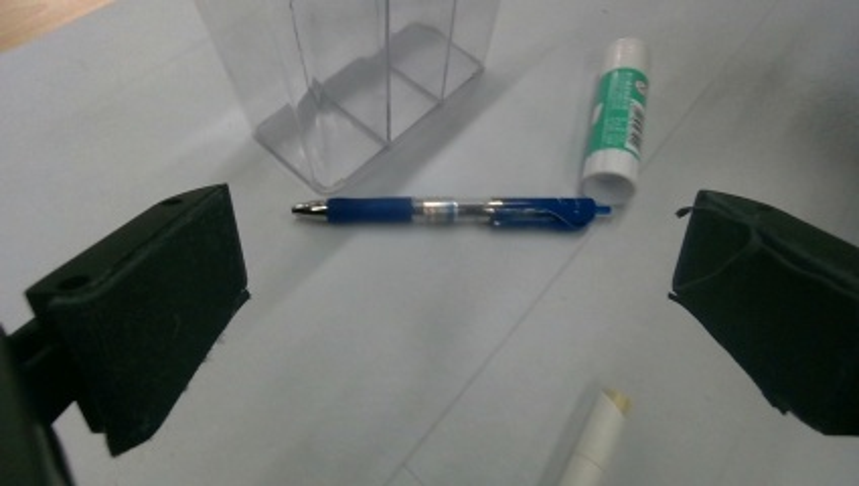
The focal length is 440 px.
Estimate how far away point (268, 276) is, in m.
0.189
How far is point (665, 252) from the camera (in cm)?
20.7
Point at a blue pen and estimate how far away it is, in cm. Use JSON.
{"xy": [556, 213], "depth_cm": 20.3}
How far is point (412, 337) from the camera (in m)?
0.181
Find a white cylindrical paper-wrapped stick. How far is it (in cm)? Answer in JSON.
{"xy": [594, 448], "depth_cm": 15.6}
